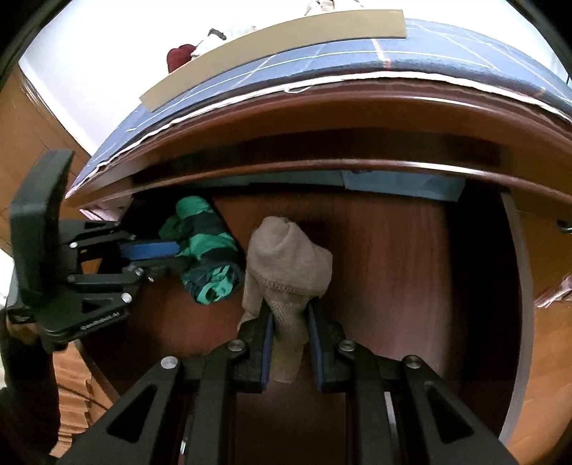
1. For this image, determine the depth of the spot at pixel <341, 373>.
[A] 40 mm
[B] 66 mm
[B] 66 mm
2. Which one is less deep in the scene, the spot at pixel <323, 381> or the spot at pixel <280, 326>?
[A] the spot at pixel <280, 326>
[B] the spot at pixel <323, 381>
[B] the spot at pixel <323, 381>
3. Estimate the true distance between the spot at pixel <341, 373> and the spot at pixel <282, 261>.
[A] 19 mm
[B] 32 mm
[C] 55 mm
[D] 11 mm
[C] 55 mm
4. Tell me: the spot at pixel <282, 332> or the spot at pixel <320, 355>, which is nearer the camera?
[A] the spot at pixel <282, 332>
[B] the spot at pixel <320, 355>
[B] the spot at pixel <320, 355>
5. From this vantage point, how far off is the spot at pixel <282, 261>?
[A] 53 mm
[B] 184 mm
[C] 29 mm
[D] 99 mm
[D] 99 mm
